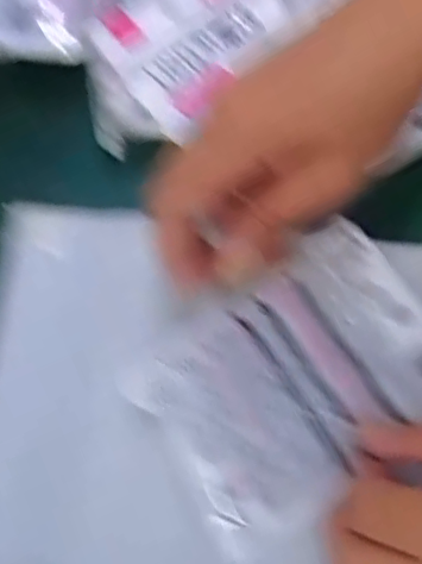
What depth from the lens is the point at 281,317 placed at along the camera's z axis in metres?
0.307

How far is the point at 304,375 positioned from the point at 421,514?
0.255 feet

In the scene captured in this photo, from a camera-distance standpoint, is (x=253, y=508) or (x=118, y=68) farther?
(x=118, y=68)

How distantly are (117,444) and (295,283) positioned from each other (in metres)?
0.108

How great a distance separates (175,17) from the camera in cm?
35.8

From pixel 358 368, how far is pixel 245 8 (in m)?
0.197

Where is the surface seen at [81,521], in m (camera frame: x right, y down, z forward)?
(-0.054, 0.099, 0.277)

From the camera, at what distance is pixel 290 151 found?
0.259 metres

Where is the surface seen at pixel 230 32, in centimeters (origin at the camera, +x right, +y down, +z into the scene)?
(1.0, -13.0, 36.3)

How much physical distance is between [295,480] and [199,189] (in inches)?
4.98

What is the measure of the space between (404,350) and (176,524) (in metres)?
0.128

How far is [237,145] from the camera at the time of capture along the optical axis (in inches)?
10.34

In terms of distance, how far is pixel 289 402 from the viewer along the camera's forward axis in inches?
11.49

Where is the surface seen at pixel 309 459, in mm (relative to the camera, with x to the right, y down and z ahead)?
(42, 75, 286)

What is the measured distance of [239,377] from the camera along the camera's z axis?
0.290m

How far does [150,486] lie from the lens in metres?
0.286

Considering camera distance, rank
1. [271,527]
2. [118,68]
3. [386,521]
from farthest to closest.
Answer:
[118,68], [271,527], [386,521]

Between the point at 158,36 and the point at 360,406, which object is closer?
the point at 360,406

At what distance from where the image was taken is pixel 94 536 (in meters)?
0.274

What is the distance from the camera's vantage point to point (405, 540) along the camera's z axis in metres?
0.241

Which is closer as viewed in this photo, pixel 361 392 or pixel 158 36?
pixel 361 392

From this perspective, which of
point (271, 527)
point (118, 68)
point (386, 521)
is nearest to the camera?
point (386, 521)

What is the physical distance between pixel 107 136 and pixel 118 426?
0.482 feet
